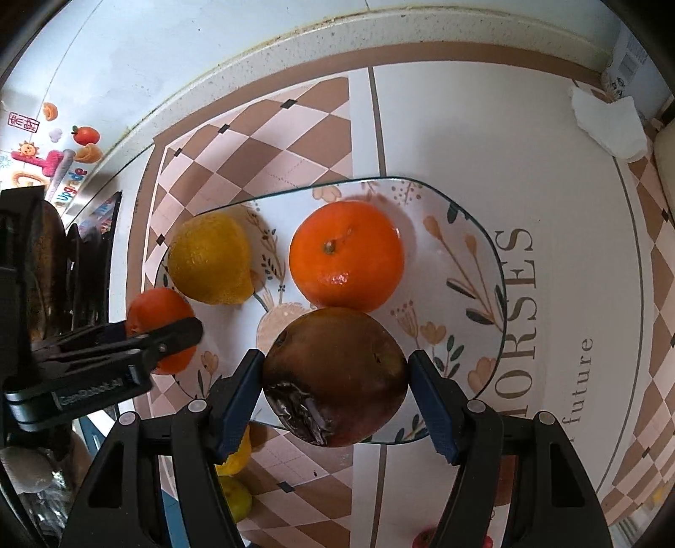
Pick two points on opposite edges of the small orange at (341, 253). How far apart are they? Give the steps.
Real span: about 5.8 cm
Opposite edges: (290, 247), (404, 261)
Span in pixels = sqrt((404 - 290)^2 + (261 - 247)^2) = 115 px
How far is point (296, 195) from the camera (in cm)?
16.1
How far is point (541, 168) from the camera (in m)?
0.131
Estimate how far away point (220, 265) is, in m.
0.142
